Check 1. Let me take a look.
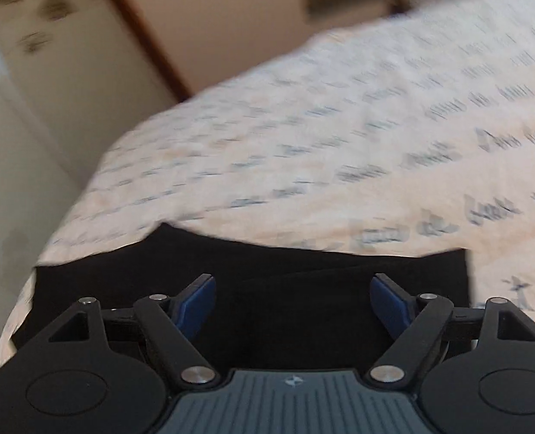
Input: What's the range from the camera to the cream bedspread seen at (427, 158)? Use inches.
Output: 9.2 inches.
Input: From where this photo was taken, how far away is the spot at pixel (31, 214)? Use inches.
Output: 31.8 inches.
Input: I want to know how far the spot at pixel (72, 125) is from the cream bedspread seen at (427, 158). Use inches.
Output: 46.2 inches.
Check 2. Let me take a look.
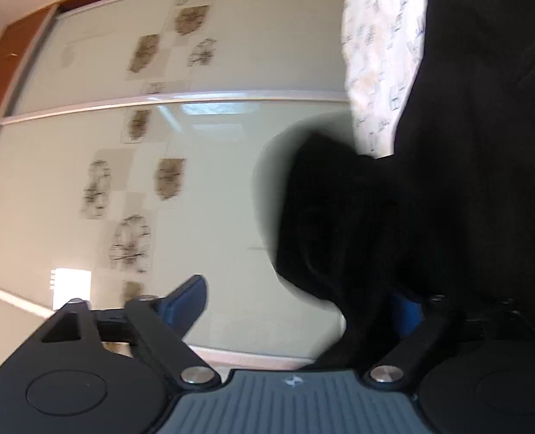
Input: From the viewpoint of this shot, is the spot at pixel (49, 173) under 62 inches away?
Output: Yes.
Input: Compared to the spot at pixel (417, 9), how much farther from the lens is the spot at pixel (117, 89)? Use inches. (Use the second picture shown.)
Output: 36.2 inches.
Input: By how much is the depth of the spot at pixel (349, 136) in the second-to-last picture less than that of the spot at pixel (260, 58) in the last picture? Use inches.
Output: 27.6 inches.
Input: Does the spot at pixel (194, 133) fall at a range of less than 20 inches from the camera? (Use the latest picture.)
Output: No.
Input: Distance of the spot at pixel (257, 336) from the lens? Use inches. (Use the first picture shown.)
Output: 7.1 inches.
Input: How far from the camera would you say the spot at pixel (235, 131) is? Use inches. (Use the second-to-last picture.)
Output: 17.6 inches.
